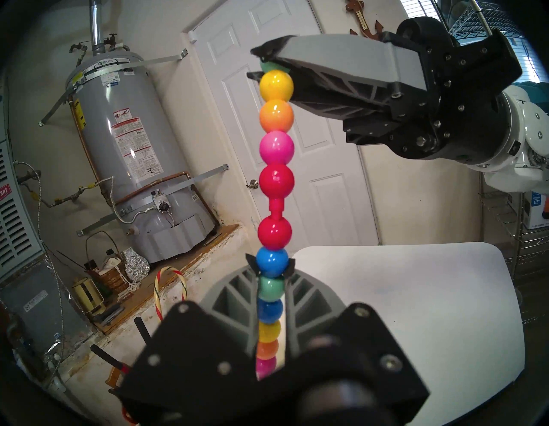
1. Compare the depth of the blue bead located at (272, 263) and the spot at pixel (320, 202). Which is farther?
The spot at pixel (320, 202)
2. From where this photo was taken, how far away is the marker located at (276, 179)?
About 0.4ft
3. Where along the depth axis is the spot at pixel (299, 144), counting from the camera?
About 4.1ft
4. Identify the one closer to the camera: the spot at pixel (226, 28) or the spot at pixel (205, 93).
The spot at pixel (226, 28)
5. the depth at the spot at pixel (246, 189)?
About 5.1ft
6. Camera distance of the spot at pixel (219, 256)?
About 4.7ft
7. What's the distance from my viewpoint to the spot at pixel (240, 86)?
About 4.1ft
